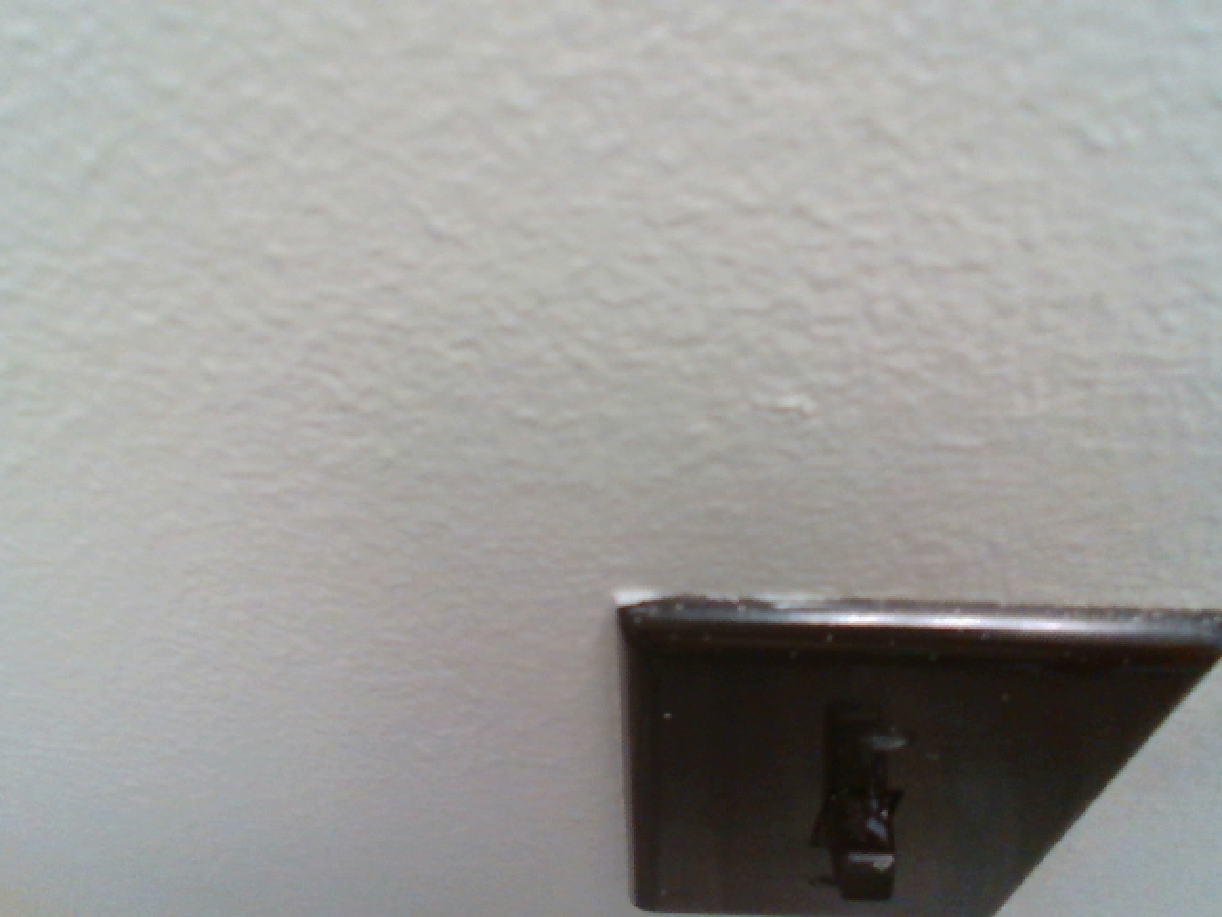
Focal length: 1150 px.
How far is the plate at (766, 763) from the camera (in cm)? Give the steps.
Physical size ≈ 6.7 cm
Edges: (627, 751), (1122, 767)
Size in the image = √((1122 - 627)² + (767 - 751)²) = 495 px
Depth = focal length · physical size / size in the image = 1150 · 6.7 / 495 = 15.6 cm
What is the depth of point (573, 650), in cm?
14.7
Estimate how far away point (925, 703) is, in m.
0.144
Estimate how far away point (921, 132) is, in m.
0.080
